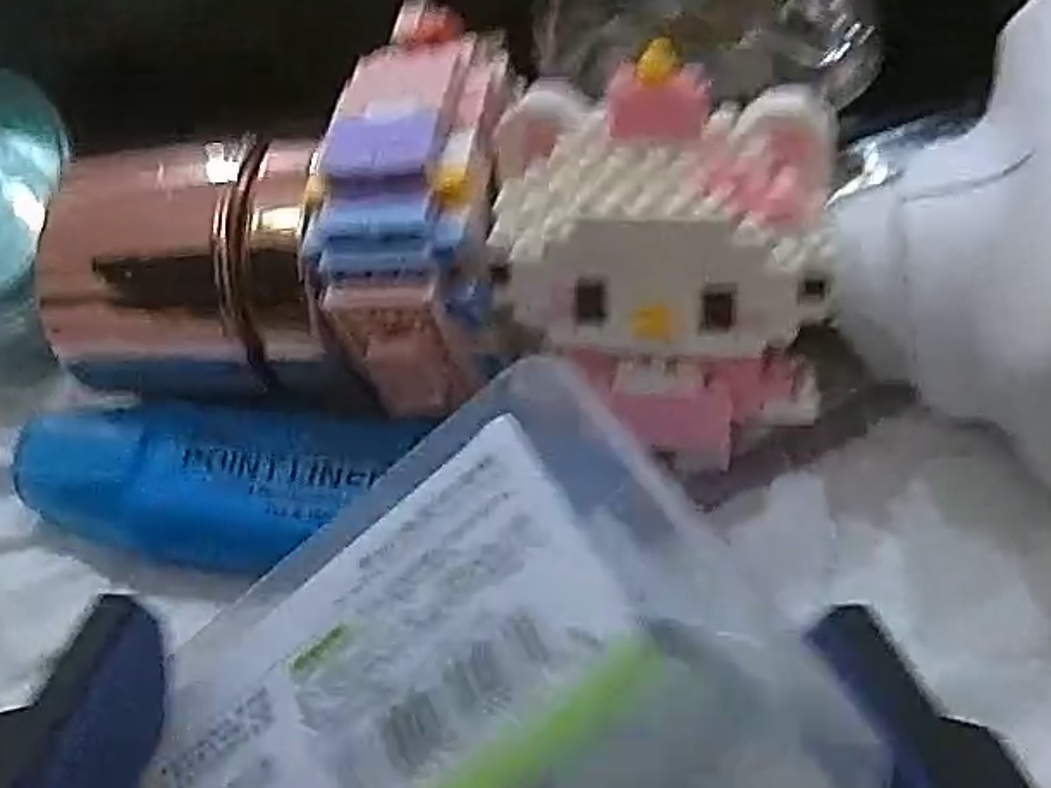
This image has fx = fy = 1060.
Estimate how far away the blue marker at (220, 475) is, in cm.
16.7
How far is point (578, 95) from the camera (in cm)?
13.6
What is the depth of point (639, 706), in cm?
7.3
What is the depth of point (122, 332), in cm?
16.1
